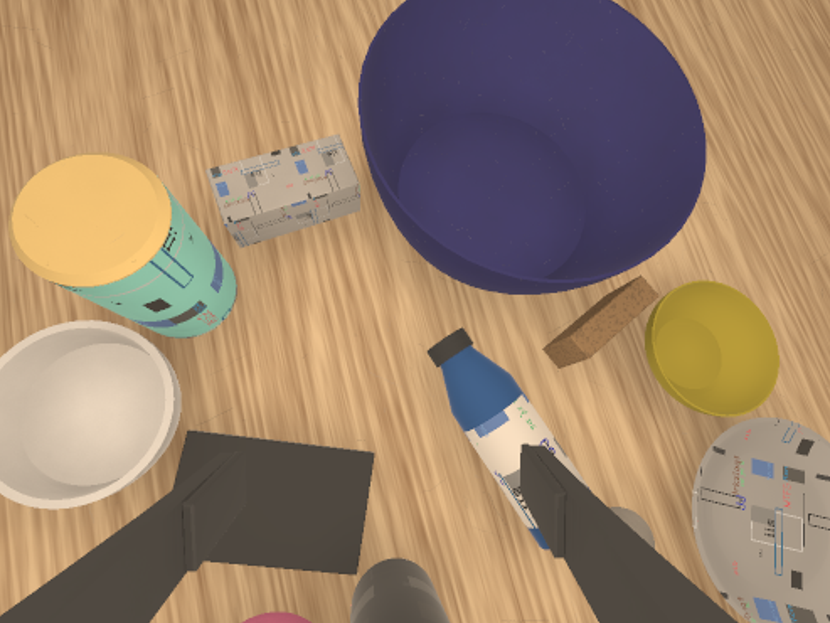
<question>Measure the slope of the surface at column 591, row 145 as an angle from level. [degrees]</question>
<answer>Roughly 68°.</answer>
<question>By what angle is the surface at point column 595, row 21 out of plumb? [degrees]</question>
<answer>Roughly 7°.</answer>
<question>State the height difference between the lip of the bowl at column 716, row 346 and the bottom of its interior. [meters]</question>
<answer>Roughly 0.03 m.</answer>
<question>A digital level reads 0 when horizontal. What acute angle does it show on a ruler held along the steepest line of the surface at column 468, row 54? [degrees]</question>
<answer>Roughly 73°.</answer>
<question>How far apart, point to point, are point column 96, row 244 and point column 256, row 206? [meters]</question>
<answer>Roughly 0.11 m.</answer>
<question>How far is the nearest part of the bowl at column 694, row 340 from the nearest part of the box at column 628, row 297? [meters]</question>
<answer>Roughly 0.01 m.</answer>
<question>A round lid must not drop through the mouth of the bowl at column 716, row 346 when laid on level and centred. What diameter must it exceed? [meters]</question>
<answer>Roughly 0.10 m.</answer>
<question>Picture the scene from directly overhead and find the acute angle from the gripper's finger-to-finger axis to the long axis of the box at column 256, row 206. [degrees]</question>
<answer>Roughly 22°.</answer>
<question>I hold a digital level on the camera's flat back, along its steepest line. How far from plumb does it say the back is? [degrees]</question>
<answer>Roughly 74°.</answer>
